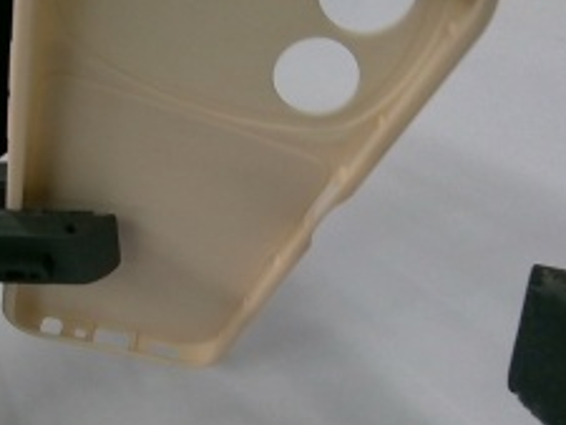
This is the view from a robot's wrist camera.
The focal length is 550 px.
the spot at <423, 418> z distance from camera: 19.2 centimetres
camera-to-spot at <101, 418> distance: 23.3 centimetres
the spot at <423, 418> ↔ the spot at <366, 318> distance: 4.5 centimetres
